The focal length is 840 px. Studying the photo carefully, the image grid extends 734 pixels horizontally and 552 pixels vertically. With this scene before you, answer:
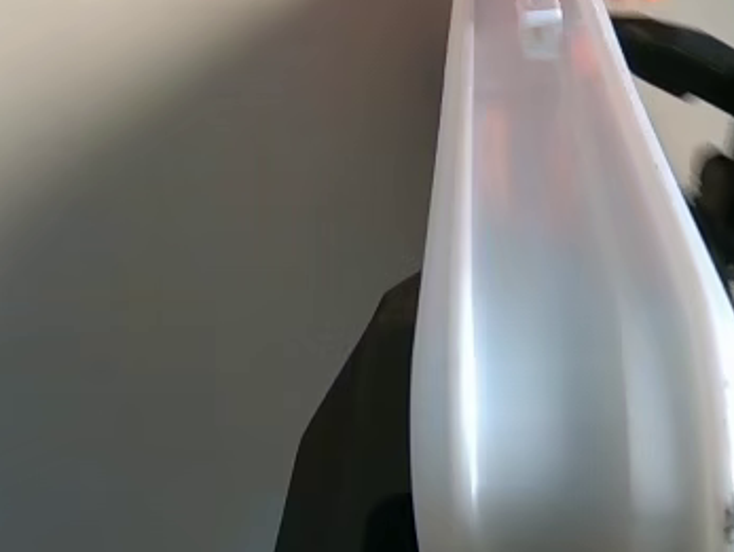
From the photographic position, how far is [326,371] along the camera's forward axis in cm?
17.6

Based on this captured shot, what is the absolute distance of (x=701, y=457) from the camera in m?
0.07

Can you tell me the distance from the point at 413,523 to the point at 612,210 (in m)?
0.04

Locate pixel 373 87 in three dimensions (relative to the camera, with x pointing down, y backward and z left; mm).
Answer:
(-45, -202, -2)

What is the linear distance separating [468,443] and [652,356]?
0.02m

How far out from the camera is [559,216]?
0.09 m

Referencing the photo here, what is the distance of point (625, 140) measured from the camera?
0.10m

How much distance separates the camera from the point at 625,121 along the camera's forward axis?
101 mm

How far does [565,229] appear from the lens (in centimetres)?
9.1

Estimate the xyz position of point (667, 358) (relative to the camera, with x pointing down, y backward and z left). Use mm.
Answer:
(8, -77, -29)

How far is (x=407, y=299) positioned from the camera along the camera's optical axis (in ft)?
0.34

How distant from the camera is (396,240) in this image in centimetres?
20.2

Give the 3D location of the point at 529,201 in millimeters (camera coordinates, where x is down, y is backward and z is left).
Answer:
(-9, -95, -19)

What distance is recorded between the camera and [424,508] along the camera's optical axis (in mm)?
78
